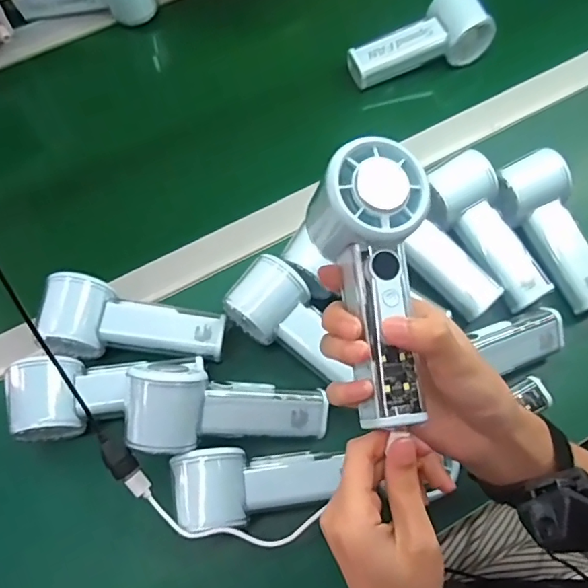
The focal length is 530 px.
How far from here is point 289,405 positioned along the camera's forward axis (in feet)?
1.344

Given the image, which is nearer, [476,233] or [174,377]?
[174,377]

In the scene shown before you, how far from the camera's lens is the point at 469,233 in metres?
0.489

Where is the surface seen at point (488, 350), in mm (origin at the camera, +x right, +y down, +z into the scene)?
(166, 52, 443)

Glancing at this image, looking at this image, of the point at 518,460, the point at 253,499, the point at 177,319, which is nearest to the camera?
the point at 518,460

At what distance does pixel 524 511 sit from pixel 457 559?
0.913ft

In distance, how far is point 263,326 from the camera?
1.428 ft

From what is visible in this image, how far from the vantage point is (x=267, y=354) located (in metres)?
0.469

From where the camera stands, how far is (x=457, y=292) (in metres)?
0.465

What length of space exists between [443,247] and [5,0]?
21.59 inches

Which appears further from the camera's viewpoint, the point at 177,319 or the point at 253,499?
the point at 177,319

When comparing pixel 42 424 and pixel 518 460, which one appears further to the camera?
pixel 42 424

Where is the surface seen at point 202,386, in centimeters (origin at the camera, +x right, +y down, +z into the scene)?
(-6.8, 7.2, 39.1)

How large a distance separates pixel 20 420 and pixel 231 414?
0.161m

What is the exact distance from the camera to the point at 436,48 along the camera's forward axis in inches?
23.53

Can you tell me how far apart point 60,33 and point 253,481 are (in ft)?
1.875

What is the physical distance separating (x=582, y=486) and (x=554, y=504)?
0.025 metres

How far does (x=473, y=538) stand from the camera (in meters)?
0.521

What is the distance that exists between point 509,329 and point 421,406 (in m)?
0.201

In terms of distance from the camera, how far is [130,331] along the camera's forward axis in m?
0.447

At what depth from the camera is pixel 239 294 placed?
1.451 feet

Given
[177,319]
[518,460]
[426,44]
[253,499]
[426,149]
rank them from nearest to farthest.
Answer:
[518,460], [253,499], [177,319], [426,44], [426,149]

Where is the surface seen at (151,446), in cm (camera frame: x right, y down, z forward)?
(-10.2, 11.2, 37.3)
